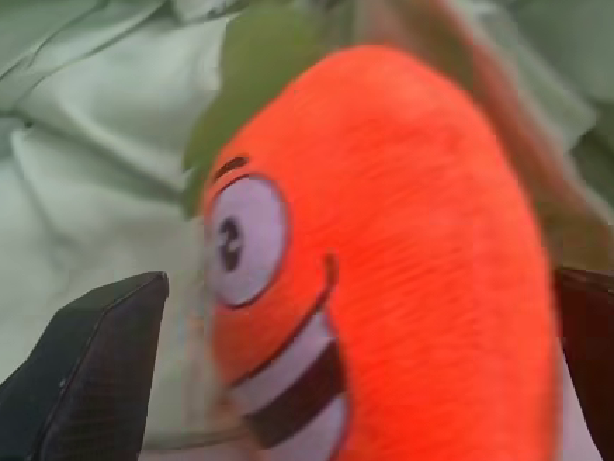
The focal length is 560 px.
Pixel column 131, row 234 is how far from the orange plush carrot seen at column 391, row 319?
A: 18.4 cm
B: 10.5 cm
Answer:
B
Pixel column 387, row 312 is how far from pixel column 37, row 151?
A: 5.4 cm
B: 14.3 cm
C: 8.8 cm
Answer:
B
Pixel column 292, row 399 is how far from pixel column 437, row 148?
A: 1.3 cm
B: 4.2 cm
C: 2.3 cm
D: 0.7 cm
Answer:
B
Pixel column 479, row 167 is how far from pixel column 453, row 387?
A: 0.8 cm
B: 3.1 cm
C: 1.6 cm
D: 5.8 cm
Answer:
B
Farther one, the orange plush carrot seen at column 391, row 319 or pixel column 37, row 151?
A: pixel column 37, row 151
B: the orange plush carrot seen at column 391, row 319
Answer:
A
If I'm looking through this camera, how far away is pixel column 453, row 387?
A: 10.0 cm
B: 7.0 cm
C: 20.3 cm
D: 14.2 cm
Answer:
B
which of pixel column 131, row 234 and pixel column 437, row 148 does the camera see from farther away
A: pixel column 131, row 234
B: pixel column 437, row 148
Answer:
A
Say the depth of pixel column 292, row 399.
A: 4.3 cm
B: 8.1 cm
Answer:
B
